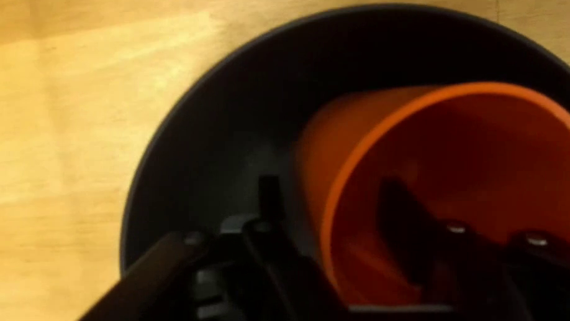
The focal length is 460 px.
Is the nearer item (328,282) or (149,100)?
(328,282)

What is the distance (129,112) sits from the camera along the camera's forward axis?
0.711ft

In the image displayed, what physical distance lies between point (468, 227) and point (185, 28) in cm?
14.9

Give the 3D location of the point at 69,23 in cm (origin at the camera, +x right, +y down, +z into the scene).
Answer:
(-10.4, -6.6, 21.2)

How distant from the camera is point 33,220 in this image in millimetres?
226

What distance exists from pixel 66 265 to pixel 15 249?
2.9cm

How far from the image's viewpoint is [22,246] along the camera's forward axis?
0.228 meters

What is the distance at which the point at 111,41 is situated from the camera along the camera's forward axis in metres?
0.212

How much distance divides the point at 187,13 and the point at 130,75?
4.1 cm

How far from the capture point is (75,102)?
217 mm

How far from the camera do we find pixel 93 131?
0.219 m

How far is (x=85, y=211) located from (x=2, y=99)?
6.9 cm

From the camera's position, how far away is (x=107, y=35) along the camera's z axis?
0.212 meters

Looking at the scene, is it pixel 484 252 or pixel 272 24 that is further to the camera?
pixel 272 24

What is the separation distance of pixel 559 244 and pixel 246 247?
80 mm

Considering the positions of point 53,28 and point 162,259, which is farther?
point 53,28

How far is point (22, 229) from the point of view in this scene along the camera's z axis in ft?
0.744

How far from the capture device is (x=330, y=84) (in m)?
0.186

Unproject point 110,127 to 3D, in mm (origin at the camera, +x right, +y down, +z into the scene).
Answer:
(-86, -16, 218)

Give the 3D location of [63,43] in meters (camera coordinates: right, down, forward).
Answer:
(-0.107, -0.057, 0.213)
